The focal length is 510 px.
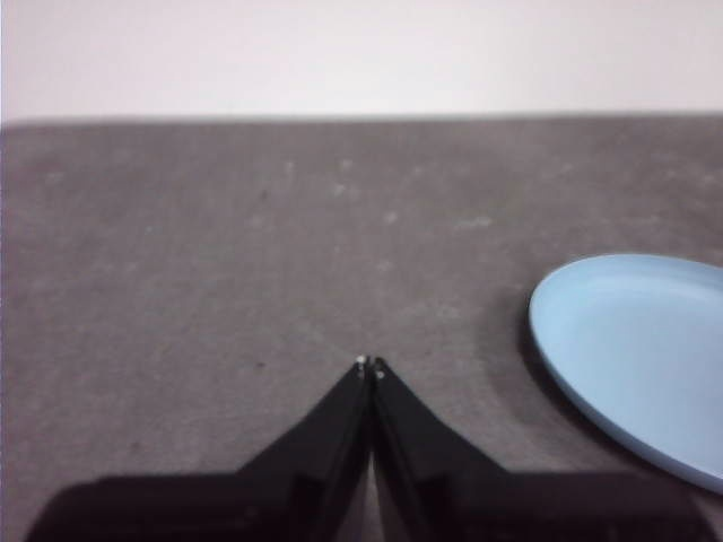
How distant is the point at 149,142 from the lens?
610 millimetres

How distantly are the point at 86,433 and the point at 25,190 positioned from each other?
33.4cm

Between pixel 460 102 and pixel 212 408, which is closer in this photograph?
pixel 212 408

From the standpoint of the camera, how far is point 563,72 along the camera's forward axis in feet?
2.536

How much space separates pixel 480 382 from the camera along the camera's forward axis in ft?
0.973

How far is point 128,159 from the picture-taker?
1.839ft

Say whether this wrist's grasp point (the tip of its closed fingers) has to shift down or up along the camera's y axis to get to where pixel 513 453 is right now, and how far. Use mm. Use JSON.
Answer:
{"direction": "down", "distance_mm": 63}

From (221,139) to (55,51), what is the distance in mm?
239

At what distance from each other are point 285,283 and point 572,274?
0.662 ft

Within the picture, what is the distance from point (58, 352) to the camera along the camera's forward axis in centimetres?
30.2

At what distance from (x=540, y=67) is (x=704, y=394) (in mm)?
604

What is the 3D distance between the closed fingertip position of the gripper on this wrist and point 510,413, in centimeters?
17.0

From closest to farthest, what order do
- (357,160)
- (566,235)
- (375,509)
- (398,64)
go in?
(375,509) < (566,235) < (357,160) < (398,64)

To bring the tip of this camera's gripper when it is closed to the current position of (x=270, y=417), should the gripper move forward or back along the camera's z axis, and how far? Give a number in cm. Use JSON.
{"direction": "forward", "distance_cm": 13.5}

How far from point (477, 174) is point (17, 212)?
447 mm

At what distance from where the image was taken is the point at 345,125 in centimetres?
70.5

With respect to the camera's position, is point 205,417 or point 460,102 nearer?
point 205,417

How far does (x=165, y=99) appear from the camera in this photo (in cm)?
69.5

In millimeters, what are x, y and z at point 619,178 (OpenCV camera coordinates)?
(278, -104, 576)

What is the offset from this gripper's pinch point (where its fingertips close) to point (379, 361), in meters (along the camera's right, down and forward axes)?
(0.002, -0.002, 0.006)

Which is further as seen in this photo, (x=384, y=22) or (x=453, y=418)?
(x=384, y=22)

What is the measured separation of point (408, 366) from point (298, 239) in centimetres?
17.1

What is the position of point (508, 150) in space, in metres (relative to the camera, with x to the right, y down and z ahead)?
(0.173, -0.152, 0.644)

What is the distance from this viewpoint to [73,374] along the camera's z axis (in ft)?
0.945

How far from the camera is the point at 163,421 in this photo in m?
0.262

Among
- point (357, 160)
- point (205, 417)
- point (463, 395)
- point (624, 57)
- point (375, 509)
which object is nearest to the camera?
point (375, 509)

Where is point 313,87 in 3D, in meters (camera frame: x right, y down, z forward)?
(-0.080, -0.259, 0.720)
